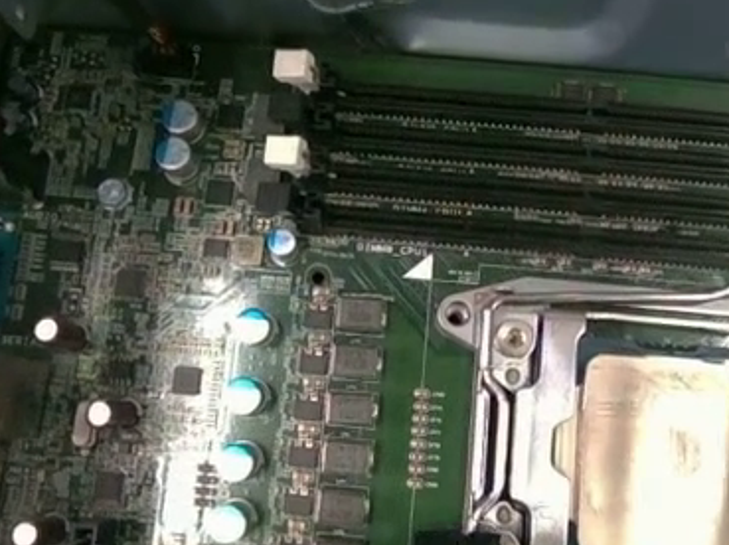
[INFO] Euclidean distance the surface at (204, 393) to the chip @ (664, 461): 4 inches
[INFO] motherboard (x, y): (370, 435)
[INFO] the surface at (214, 316) camera distance: 7 inches
